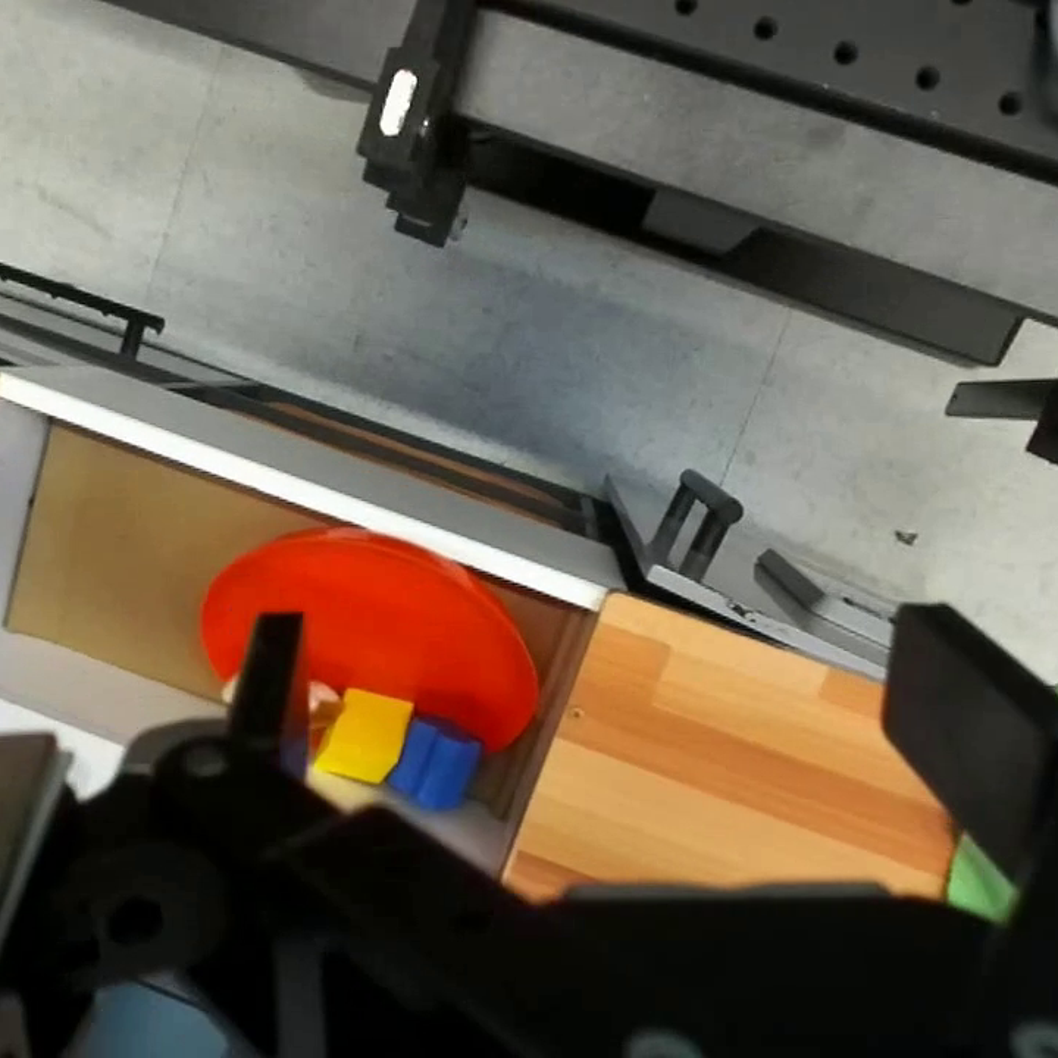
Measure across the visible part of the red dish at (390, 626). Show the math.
Actual size ≈ 18.3 cm
Opposite edges: (211, 582), (537, 670)
Apparent size = √((537 - 211)² + (670 - 582)²) = 338 px
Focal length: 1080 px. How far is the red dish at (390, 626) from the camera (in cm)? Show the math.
Depth = focal length × actual size / apparent size = 1080 × 18.3 / 338 = 58.5 cm
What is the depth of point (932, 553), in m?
1.110
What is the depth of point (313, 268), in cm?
116.7
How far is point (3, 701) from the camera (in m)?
0.594
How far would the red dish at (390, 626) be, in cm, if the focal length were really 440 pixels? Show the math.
Depth = focal length × actual size / apparent size = 440 × 18.3 / 338 = 23.8 cm
